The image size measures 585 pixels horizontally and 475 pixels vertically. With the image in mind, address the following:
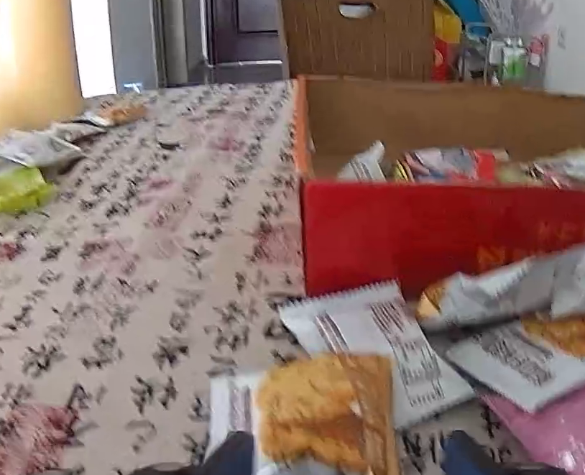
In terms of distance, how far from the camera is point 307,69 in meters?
1.206

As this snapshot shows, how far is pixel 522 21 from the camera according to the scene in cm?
217.3

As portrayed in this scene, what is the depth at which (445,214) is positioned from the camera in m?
0.248

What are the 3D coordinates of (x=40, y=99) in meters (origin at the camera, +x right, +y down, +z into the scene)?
(-0.311, -0.176, 0.597)

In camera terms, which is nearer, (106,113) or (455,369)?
(455,369)

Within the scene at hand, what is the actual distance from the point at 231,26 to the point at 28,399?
15.714ft

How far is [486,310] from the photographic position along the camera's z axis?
0.696 feet

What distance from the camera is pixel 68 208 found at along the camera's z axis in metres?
0.402

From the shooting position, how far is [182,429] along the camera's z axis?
0.207 m

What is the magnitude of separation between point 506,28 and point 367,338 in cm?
260.5

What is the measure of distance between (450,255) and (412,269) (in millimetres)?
21

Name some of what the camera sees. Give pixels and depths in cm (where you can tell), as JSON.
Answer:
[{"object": "biscuit packet", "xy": [320, 426]}, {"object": "red box", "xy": [504, 239], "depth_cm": 25.5}, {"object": "tablecloth", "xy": [87, 289], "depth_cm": 30.0}]

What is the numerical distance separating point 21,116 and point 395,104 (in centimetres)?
44.7

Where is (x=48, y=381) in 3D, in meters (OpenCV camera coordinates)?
(-0.119, 0.065, 0.233)

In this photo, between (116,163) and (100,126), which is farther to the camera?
(100,126)

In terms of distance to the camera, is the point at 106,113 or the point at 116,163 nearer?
the point at 116,163

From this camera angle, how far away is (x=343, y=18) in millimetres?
1187

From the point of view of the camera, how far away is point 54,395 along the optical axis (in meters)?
0.225
